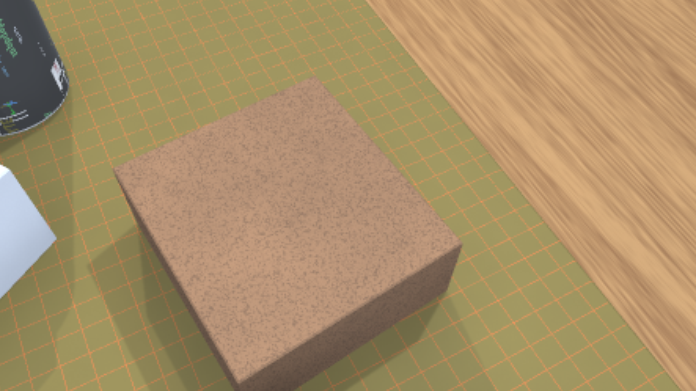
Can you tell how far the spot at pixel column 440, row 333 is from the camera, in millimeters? 301
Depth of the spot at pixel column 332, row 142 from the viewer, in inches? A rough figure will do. 12
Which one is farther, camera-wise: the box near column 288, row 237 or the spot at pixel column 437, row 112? spot at pixel column 437, row 112
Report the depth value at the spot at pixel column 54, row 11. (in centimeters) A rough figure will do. 42
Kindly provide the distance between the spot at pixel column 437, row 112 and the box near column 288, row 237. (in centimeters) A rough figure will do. 15
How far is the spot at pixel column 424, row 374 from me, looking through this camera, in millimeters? 290
